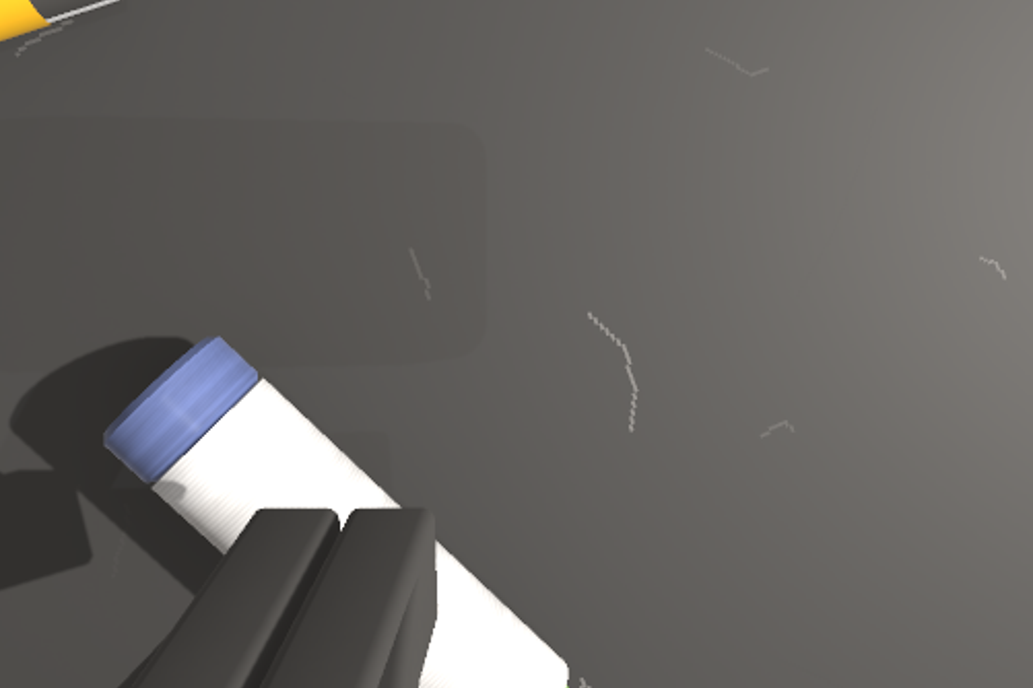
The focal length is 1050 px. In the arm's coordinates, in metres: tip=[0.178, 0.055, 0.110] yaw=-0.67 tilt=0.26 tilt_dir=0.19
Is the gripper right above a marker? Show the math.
Marker: at (281, 460)
Going straight down, the gripper lands at: (365, 489)
Offset right in the picture ≈ -0.009 m
Offset up in the picture ≈ 0.005 m
Picture right, in the arm's axes = (cos(yaw), sin(yaw)) = (cos(-0.67), sin(-0.67)) = (0.784, -0.621)
Picture up, in the arm's axes = (-sin(yaw), cos(yaw)) = (0.621, 0.784)
Move = offset right × picture right + offset up × picture up = -0.009 × (0.784, -0.621) + 0.005 × (0.621, 0.784) = (-0.004, 0.010) m
Target = tip + move = (0.178, 0.055) + (-0.004, 0.010) = (0.174, 0.065) m
Length of the move = √((-0.004)² + 0.010²) = 0.011 m
Lined up (within 0.02 m)? 0.011 < 0.02, so yes
